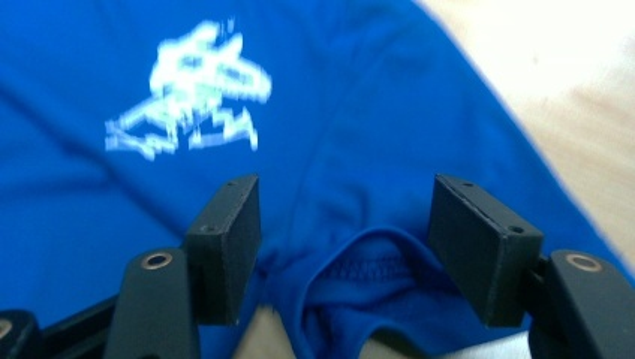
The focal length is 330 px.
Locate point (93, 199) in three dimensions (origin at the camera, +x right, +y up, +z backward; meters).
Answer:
(-0.081, -0.007, -0.118)

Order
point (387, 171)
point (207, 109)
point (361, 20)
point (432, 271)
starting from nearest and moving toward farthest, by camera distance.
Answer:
point (432, 271)
point (387, 171)
point (207, 109)
point (361, 20)

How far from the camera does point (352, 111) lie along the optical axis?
0.438 feet

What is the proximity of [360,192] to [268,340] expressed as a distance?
0.05 m

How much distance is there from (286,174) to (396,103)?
2.18 inches

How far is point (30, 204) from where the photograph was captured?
0.374 feet

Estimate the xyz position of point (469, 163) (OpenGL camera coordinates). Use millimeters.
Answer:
(56, 6, -119)

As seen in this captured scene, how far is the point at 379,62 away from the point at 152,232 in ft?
0.39

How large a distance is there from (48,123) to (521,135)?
0.630 ft

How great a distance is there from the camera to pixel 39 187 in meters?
0.12

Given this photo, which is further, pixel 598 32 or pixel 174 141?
pixel 598 32

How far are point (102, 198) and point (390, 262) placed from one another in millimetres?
105

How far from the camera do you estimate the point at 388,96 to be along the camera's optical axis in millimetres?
138

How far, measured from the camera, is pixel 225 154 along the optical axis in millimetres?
127

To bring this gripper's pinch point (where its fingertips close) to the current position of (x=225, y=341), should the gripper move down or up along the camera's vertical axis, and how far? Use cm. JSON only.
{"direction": "down", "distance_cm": 3.7}

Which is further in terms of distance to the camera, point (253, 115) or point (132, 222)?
point (253, 115)

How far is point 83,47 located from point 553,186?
0.21m

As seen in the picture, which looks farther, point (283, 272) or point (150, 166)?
point (150, 166)

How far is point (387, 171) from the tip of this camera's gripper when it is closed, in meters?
0.02

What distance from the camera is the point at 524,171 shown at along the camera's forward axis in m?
0.11

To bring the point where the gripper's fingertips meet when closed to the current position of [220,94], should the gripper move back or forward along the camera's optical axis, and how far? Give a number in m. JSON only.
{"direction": "forward", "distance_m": 0.030}

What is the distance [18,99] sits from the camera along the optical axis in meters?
0.14

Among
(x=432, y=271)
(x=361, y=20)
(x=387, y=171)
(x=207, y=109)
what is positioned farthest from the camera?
(x=361, y=20)

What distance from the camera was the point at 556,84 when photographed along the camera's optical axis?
14.3cm

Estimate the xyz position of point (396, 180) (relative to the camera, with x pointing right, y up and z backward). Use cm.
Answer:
(2.8, 0.0, -11.6)

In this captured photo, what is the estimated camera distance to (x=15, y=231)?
109mm

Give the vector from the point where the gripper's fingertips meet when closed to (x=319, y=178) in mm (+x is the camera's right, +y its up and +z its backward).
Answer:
(-8, 9, -5)
